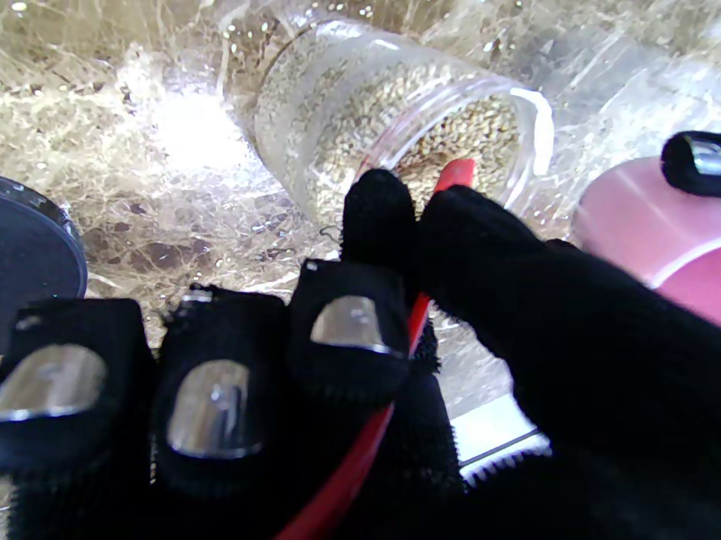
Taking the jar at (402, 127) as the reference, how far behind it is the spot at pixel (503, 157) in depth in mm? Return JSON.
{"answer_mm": 38}
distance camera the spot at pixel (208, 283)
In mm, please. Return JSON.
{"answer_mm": 225}
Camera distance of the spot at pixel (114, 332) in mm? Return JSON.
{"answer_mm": 61}
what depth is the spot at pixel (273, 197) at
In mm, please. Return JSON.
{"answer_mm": 212}
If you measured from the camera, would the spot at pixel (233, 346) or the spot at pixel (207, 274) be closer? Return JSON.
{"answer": "spot at pixel (233, 346)"}
